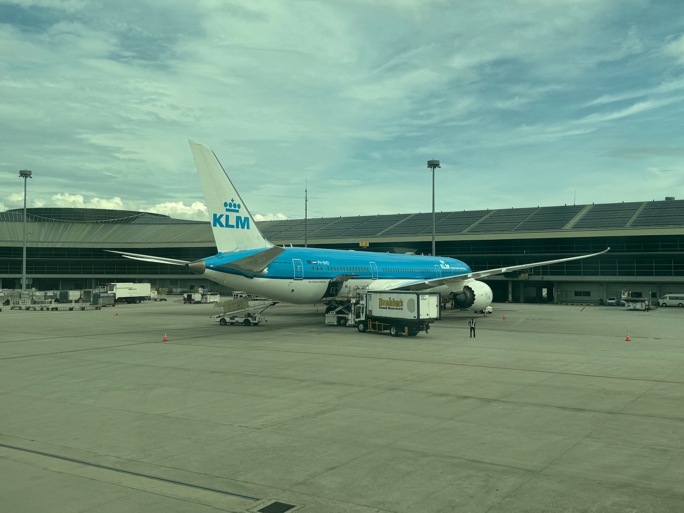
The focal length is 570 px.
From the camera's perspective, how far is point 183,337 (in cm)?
3512

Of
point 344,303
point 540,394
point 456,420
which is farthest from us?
point 344,303

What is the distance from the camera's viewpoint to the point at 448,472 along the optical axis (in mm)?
11359

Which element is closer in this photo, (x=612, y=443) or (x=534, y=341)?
(x=612, y=443)

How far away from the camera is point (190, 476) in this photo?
437 inches

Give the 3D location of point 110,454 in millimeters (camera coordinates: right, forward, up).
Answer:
(-5021, 12461, -4294)

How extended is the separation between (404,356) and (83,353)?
15604mm

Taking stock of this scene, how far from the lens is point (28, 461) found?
11914 millimetres

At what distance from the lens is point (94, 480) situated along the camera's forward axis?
1088cm

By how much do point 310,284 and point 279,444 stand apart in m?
28.0

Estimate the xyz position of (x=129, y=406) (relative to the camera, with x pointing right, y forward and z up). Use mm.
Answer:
(-6268, 16922, -4421)

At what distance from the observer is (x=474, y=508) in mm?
9664

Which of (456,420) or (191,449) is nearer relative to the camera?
(191,449)

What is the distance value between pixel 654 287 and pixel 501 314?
3056 centimetres

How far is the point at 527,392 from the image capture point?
18.9m

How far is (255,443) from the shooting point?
1331 centimetres

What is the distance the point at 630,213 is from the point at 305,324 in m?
53.1

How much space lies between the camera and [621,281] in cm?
7244

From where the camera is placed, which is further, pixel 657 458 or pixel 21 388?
pixel 21 388

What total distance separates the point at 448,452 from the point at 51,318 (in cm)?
4835

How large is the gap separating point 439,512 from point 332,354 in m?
18.3

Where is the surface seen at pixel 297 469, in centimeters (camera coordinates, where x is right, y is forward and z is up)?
(-90, 1154, -428)

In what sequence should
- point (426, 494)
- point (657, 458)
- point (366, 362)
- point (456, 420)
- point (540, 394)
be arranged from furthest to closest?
point (366, 362), point (540, 394), point (456, 420), point (657, 458), point (426, 494)
